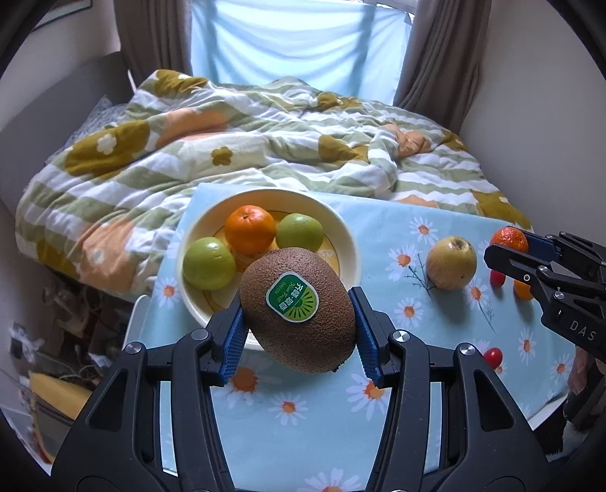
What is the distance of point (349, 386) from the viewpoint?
19.2 centimetres

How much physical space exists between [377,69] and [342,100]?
0.456 meters

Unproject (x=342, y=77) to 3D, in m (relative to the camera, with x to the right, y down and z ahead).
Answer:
(0.252, -0.954, 1.203)

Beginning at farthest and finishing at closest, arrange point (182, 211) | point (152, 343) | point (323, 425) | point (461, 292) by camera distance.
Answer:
1. point (182, 211)
2. point (461, 292)
3. point (152, 343)
4. point (323, 425)

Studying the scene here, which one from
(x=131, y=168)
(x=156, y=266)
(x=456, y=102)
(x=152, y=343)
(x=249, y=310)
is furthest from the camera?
(x=456, y=102)

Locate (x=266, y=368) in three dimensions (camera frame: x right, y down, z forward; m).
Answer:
(-0.034, 0.135, 0.199)

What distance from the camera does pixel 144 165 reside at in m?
0.570

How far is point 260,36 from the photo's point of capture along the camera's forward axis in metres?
1.001

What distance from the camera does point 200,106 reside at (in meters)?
0.676

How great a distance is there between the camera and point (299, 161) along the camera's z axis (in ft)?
2.280

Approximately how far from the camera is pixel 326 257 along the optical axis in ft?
0.906

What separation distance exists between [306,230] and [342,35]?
138.3 centimetres

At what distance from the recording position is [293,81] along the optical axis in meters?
1.060

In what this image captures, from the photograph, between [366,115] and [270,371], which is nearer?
[270,371]

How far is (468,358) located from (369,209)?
11.81 inches

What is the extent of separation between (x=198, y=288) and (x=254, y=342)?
0.256 feet

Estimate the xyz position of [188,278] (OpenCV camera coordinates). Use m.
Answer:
(-0.111, 0.047, 0.209)

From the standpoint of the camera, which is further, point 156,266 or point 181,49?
point 181,49

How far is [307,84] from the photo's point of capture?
1.071 metres

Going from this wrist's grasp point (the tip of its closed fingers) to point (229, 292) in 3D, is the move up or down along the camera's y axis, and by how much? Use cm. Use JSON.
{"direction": "down", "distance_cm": 3.1}

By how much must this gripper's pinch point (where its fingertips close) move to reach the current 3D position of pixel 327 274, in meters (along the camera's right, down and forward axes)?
(0.011, -0.016, -0.030)

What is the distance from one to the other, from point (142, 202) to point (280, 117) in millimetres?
561

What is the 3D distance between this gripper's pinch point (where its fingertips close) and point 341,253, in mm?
148

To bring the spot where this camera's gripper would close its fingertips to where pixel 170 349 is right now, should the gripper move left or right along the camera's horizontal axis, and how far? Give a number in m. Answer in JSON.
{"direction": "left", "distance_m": 0.048}

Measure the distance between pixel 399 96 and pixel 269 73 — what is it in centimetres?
81.5

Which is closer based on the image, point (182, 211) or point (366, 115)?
point (182, 211)

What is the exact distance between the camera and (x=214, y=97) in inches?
27.31
